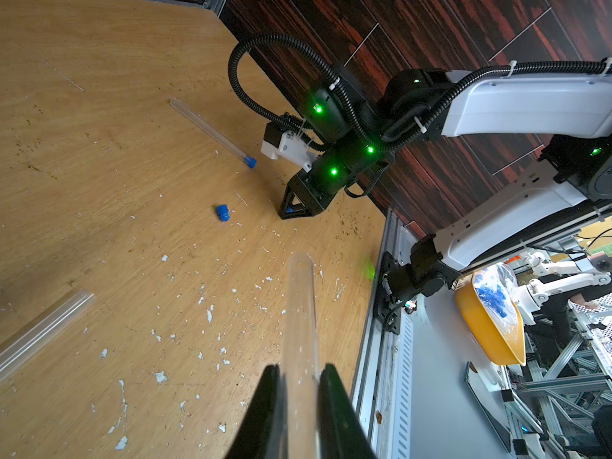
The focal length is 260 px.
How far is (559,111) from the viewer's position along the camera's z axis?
11.40 inches

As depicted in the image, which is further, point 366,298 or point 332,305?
point 366,298

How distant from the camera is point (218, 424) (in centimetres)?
25.5

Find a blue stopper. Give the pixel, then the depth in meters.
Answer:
(250, 161), 0.466 meters

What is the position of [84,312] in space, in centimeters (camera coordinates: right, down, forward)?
(-20.0, 7.0, 22.3)

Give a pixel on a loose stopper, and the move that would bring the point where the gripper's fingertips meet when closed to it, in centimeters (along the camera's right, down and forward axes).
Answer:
(222,213), offset (-11.8, -7.3, 27.3)

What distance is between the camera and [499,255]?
1.500ft

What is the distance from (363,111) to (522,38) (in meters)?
0.50

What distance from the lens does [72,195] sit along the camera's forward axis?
25.9 cm

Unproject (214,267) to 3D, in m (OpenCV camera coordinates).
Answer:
(-0.120, 0.046, 0.330)

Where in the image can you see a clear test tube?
(299, 313)

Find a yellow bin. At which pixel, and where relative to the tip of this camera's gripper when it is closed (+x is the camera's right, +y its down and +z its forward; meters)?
(487, 329), offset (0.509, 0.210, 0.642)

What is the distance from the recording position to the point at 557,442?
73.6 centimetres

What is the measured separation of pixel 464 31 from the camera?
56.8cm

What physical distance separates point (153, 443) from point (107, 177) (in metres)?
0.26

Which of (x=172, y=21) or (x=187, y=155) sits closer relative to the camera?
(x=187, y=155)

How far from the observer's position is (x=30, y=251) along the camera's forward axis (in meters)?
0.22

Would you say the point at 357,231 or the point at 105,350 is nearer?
the point at 105,350

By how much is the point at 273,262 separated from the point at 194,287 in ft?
0.43

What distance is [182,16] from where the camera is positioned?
0.56 m

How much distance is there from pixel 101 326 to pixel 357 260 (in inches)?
17.90
